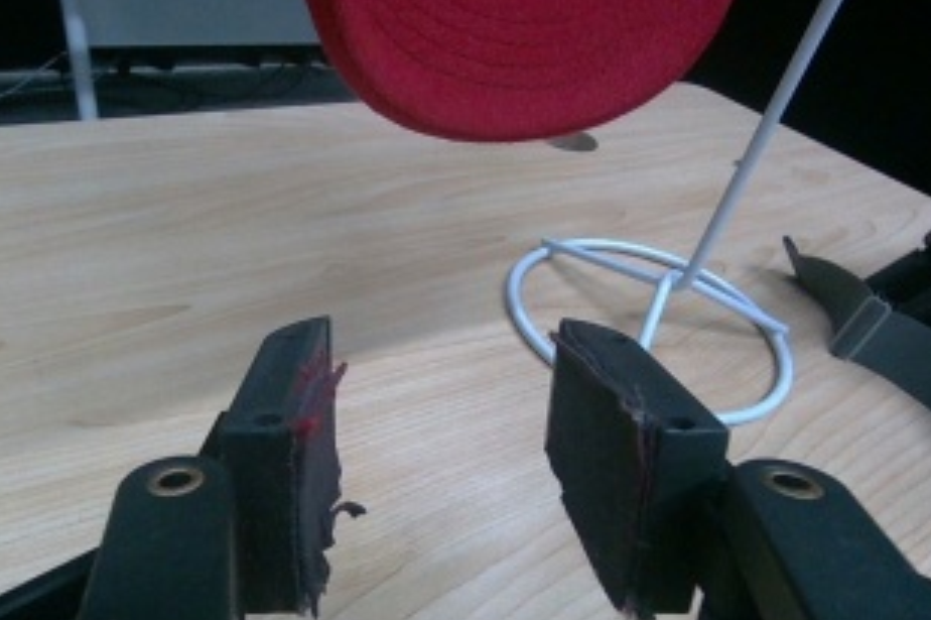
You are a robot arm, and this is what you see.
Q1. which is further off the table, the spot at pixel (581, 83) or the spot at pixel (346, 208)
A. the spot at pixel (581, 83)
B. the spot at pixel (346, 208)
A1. A

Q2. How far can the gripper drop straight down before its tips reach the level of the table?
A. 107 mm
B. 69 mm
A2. A

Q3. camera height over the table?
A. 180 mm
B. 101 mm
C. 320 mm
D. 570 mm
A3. A

